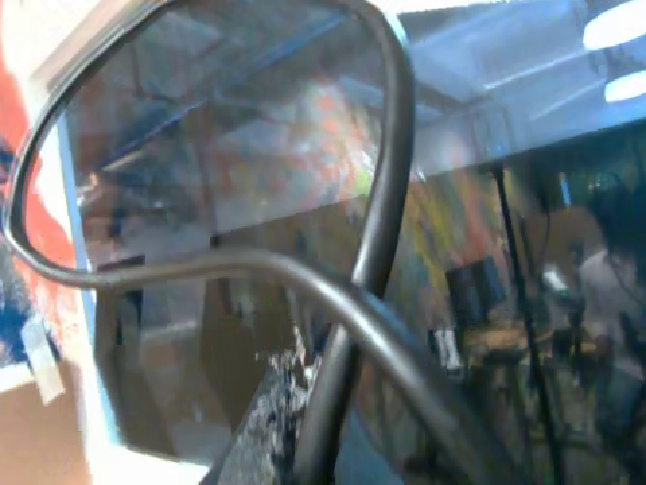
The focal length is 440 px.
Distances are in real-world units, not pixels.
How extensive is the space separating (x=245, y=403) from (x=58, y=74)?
0.951 m

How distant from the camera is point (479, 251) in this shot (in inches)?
21.00

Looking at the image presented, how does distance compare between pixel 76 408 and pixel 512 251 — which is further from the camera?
pixel 76 408

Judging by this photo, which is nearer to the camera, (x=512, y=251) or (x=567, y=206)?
(x=567, y=206)

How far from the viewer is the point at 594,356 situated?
0.474m

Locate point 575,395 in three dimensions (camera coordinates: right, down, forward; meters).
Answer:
(0.269, 0.163, 0.484)

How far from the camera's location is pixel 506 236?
516 mm

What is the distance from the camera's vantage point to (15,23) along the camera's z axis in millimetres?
1066

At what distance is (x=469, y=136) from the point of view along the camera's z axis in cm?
53.7

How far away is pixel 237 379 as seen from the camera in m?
0.783

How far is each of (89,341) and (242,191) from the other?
0.662 m

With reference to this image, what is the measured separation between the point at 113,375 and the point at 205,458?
1.232 ft

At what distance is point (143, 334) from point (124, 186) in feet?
1.126

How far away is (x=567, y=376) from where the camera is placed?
48.8cm

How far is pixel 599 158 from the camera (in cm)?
46.3

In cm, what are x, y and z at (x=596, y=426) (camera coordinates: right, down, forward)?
(28.5, 19.2, 47.5)

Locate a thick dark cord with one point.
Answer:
(384, 202)

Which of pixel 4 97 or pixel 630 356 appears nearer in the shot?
pixel 630 356
